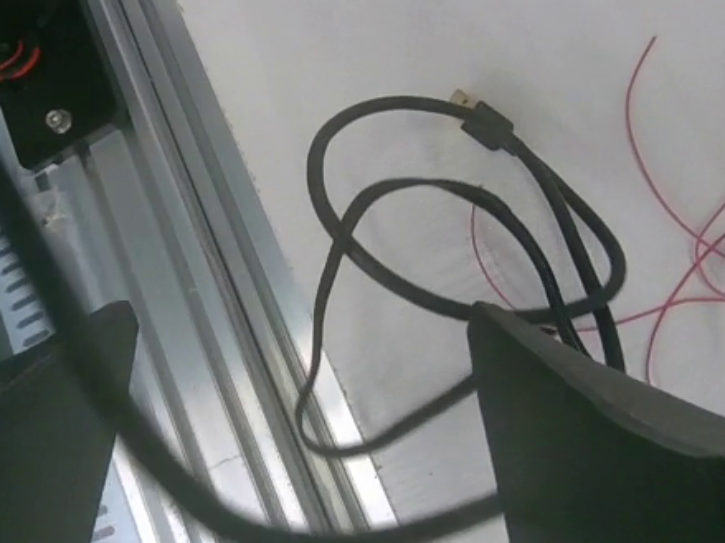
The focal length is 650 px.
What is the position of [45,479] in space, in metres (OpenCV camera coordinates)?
(-0.051, 0.034, 0.100)

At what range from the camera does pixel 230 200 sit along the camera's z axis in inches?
12.74

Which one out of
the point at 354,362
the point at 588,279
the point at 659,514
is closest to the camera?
the point at 659,514

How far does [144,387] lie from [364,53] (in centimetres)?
20.1

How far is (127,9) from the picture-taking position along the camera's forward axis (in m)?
0.346

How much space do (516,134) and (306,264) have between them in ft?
0.373

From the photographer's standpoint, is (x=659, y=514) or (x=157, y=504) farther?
(x=157, y=504)

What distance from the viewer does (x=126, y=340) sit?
14.6 cm

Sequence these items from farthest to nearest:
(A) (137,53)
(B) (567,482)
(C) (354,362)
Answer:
(A) (137,53) > (C) (354,362) > (B) (567,482)

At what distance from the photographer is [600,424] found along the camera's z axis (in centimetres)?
9.1

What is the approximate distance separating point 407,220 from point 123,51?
18.3 cm

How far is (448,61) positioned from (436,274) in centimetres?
10.0

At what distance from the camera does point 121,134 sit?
33.9 centimetres

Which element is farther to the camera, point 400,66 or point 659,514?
point 400,66

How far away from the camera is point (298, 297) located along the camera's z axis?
1.024 ft

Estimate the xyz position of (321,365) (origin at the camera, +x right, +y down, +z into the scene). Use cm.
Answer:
(-2.0, 4.5, 30.7)

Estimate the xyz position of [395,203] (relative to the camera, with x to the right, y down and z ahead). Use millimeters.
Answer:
(15, -32, 305)

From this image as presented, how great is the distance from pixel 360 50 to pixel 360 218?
84 mm

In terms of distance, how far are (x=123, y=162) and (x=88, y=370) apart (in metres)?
0.245

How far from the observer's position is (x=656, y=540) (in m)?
0.077

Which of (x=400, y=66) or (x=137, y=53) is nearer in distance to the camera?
(x=400, y=66)

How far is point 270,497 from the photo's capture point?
0.307m

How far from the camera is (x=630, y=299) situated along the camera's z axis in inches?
11.06
